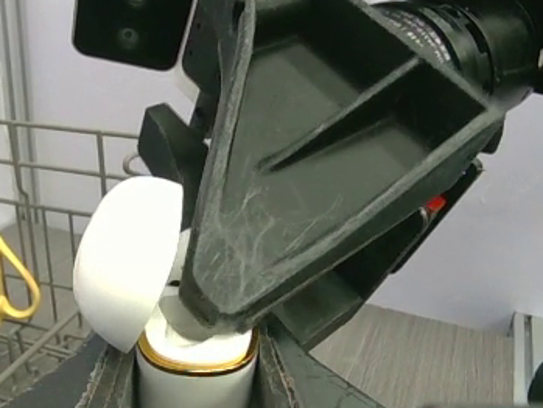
pixel (265, 296)/pixel (430, 229) farther from lens: Pixel (430, 229)
farther item, pixel (2, 313) vs pixel (122, 80): Pixel (122, 80)
measured distance pixel (265, 296) to pixel (122, 80): 77.0 centimeters
viewer distance to pixel (504, 386): 61.9 centimeters
straight-line distance pixel (430, 229) to pixel (248, 0): 8.5 centimeters
Distance (pixel (469, 52), pixel (2, 313)): 49.0 centimeters
lens-to-pixel (469, 52) distance: 21.3 centimeters
